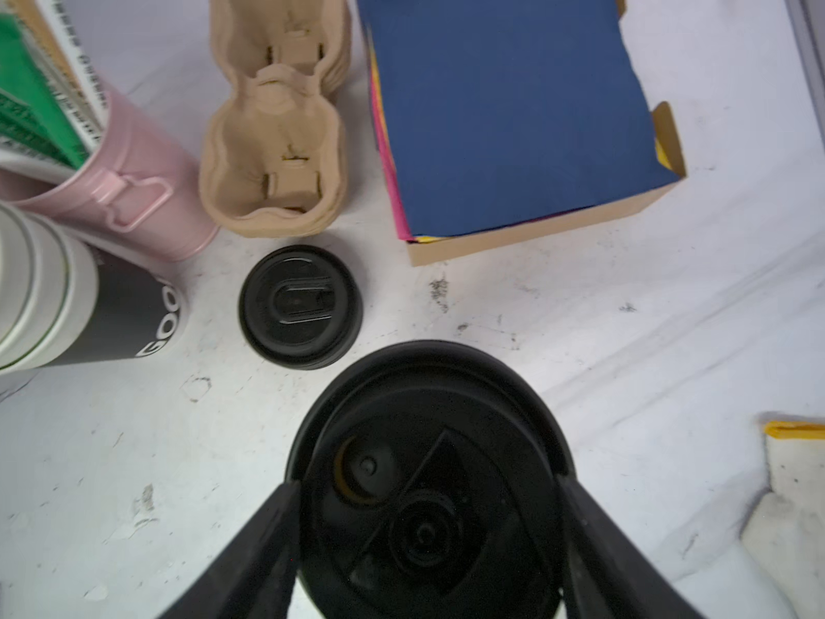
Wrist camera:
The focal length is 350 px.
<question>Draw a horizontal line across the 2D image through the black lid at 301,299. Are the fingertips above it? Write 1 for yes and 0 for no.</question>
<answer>0</answer>
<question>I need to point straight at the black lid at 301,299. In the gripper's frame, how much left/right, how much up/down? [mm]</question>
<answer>left: 93 millimetres; down: 26 millimetres</answer>
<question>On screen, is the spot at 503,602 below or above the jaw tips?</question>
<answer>below</answer>
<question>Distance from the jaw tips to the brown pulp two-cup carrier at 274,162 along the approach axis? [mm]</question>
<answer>256 millimetres</answer>
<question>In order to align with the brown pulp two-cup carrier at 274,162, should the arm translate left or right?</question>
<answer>left</answer>
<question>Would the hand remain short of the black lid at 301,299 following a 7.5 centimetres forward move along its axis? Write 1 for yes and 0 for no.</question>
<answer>1</answer>
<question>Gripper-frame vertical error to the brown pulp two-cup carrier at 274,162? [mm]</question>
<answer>up: 55 millimetres</answer>
